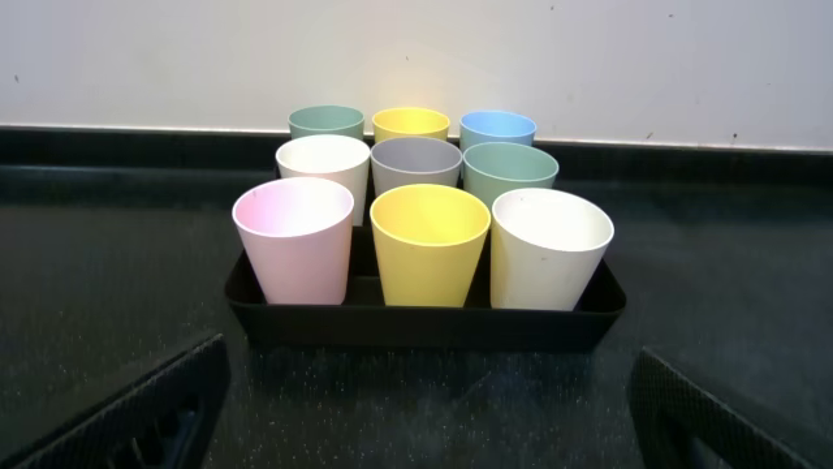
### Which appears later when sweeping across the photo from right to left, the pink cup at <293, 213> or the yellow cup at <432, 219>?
the pink cup

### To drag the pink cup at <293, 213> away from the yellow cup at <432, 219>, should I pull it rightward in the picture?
no

